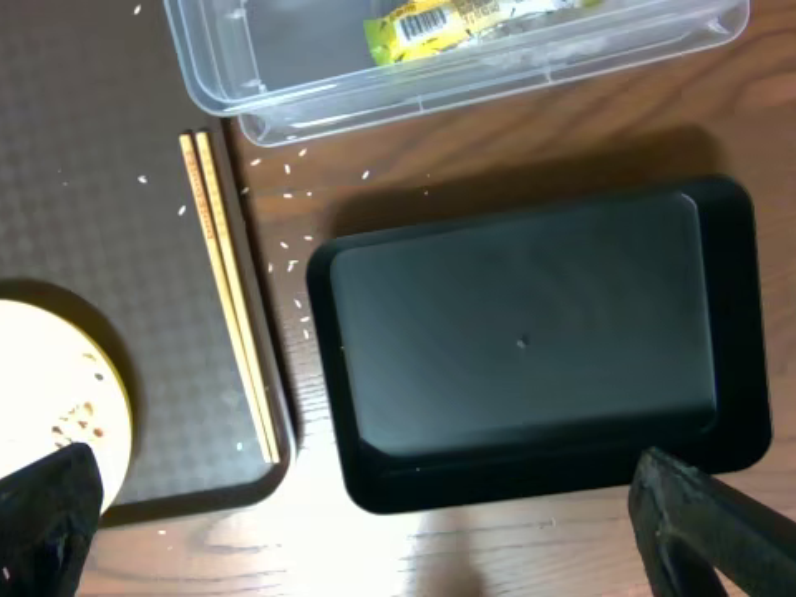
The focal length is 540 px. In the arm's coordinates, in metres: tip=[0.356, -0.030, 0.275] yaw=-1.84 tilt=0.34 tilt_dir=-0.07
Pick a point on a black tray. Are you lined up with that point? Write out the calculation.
Black tray: at (541, 345)
Spot straight below the gripper: (388, 307)
Offset right in the image ≈ 0.105 m
Offset up in the image ≈ -0.026 m
Image right, in the arm's axes = (cos(yaw), sin(yaw)) = (cos(-1.84), sin(-1.84)) = (-0.266, -0.964)
Image up, in the arm's axes = (-sin(yaw), cos(yaw)) = (0.964, -0.266)
Move = offset right · image right + offset up · image up = 0.105 · (-0.266, -0.964) + (-0.026) · (0.964, -0.266) = (-0.053, -0.094) m
Target = tip + move = (0.356, -0.030) + (-0.053, -0.094) = (0.303, -0.124) m
Length of the move = √((-0.053)² + (-0.094)²) = 0.108 m
Lined up (within 0.02 m)? 0.108 ≥ 0.02, so no
